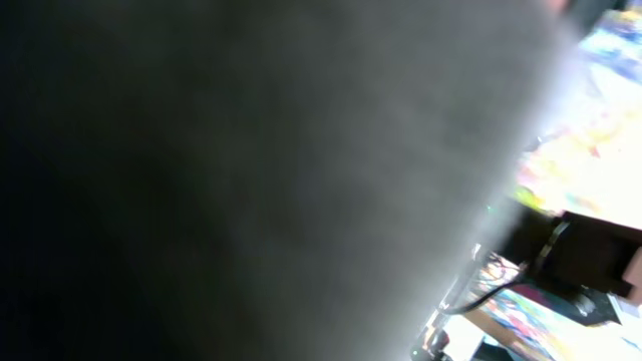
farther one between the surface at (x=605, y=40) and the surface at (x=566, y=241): the surface at (x=605, y=40)
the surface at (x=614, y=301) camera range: 26 cm
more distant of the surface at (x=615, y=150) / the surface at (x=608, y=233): the surface at (x=615, y=150)
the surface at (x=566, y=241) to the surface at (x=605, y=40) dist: 66 cm
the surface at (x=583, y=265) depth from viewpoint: 28 cm
